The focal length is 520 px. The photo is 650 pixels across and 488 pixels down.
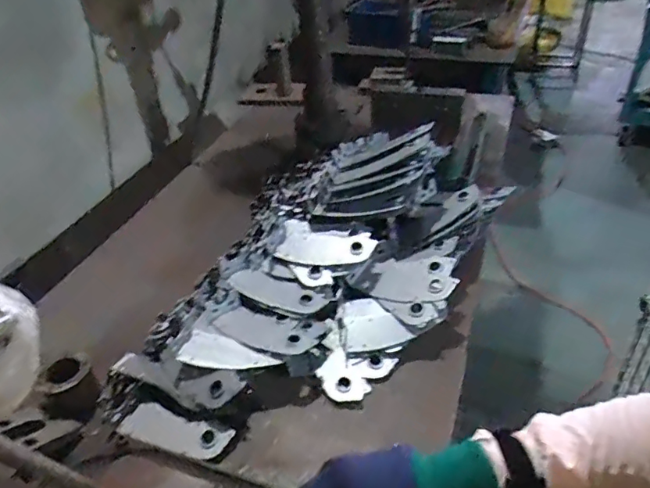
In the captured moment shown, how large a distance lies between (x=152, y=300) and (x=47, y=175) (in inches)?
18.84

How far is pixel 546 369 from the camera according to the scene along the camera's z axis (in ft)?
5.39

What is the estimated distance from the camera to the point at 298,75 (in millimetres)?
1652

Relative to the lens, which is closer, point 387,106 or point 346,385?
point 346,385

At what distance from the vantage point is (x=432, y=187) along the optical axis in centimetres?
110.4

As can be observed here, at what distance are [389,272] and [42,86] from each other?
1085 millimetres

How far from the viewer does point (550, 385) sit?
1.64 metres

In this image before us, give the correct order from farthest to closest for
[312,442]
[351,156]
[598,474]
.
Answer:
[351,156] > [312,442] > [598,474]

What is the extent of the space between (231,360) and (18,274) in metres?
0.91

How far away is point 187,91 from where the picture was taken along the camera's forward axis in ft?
6.21

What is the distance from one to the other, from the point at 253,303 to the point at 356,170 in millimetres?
290

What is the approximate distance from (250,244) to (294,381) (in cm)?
26.3

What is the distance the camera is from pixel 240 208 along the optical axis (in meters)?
1.40

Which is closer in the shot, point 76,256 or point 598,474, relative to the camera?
point 598,474

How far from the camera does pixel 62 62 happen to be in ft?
4.65

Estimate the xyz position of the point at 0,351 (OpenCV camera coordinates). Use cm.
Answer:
(-8.0, 2.6, 12.7)

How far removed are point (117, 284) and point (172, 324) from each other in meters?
0.56

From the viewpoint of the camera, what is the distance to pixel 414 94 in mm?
1224

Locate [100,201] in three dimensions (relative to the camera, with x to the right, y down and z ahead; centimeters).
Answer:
(-69.9, -13.2, 160.6)

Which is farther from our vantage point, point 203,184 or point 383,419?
point 203,184

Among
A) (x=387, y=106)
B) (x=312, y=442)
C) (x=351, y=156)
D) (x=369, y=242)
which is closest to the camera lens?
(x=312, y=442)

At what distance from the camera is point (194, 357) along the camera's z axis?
770mm

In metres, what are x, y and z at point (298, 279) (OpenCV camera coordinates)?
(-0.045, 0.061, 0.881)
